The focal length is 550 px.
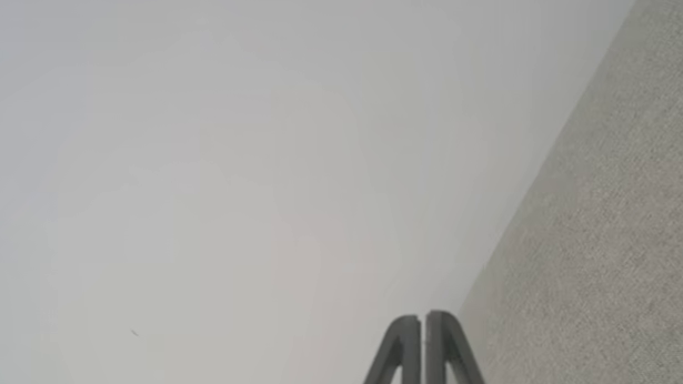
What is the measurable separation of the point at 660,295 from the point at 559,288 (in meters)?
0.091

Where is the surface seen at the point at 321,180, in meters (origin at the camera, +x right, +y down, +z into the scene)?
(-0.018, -0.011, 0.542)

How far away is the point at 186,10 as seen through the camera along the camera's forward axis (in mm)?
484

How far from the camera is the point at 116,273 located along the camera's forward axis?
1.888 ft

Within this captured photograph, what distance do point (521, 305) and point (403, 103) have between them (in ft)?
0.762

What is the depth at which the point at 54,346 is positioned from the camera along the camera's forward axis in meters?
0.606

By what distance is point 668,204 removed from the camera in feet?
0.765

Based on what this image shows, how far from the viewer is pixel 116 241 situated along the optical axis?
22.13 inches

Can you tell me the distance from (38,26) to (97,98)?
7.0 centimetres

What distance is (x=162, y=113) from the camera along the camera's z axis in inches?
20.27

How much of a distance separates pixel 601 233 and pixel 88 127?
44.1 centimetres

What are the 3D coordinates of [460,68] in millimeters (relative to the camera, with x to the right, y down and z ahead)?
(108, -111, 494)

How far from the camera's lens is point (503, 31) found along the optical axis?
48.0 cm

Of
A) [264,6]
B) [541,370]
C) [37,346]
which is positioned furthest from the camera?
[37,346]

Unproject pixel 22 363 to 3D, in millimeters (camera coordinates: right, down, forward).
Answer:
(-338, 184, 613)

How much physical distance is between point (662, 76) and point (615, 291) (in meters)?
0.121

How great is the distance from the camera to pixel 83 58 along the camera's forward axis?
1.637 ft

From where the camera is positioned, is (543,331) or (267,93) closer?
(543,331)

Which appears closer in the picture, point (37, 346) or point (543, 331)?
point (543, 331)

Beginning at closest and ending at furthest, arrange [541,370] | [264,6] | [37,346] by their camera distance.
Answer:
1. [541,370]
2. [264,6]
3. [37,346]

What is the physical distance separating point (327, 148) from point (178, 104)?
0.444 feet

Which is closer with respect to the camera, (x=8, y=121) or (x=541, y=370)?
(x=541, y=370)

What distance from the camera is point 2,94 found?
51.2 cm
